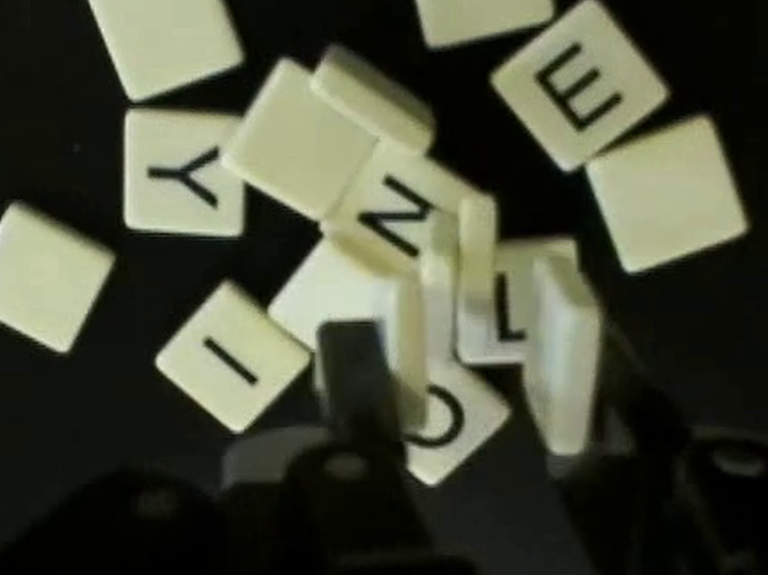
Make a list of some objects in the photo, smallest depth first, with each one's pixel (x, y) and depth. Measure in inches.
white letter tile: [364, 95]; 7.5 in
white letter tile: [669, 194]; 7.6 in
white letter tile: [289, 145]; 7.7 in
white letter tile: [387, 210]; 7.7 in
white letter tile: [332, 282]; 7.9 in
white letter tile: [501, 335]; 7.9 in
white letter tile: [177, 180]; 7.9 in
white letter tile: [464, 410]; 8.1 in
white letter tile: [228, 356]; 8.3 in

